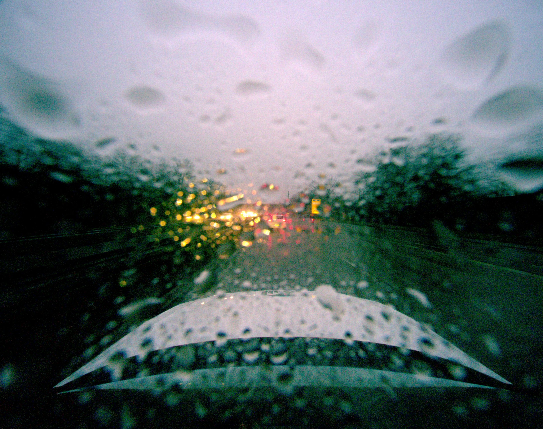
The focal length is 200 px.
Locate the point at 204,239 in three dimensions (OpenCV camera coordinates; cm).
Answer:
(-271, 98, 781)

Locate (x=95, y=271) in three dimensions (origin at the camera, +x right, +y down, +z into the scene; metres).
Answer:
(-2.76, 0.87, 3.11)

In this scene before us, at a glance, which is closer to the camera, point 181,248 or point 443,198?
point 181,248

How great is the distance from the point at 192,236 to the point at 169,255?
2.74 meters

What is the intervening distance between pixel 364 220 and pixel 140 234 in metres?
37.6

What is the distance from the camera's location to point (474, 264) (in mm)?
5939

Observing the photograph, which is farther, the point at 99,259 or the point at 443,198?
the point at 443,198

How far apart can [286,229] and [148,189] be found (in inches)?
1024

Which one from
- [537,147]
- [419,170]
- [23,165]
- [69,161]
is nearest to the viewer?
[537,147]

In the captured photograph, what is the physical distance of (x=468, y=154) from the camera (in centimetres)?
2250

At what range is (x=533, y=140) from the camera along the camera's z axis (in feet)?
49.8

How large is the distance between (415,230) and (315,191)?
140ft

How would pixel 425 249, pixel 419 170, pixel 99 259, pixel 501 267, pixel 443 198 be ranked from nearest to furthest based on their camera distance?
pixel 99 259 < pixel 501 267 < pixel 425 249 < pixel 443 198 < pixel 419 170

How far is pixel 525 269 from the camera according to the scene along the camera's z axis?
217 inches

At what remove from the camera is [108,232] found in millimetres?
3564

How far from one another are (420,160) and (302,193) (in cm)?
3751

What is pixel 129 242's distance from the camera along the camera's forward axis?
4.26 meters

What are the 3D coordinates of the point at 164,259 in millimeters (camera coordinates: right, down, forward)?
(-2705, 1104, 4969)

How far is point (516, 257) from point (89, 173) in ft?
105

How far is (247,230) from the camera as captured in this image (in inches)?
713

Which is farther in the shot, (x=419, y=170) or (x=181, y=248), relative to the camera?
(x=419, y=170)

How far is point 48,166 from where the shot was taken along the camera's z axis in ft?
62.0

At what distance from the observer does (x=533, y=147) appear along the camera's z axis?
49.4 ft
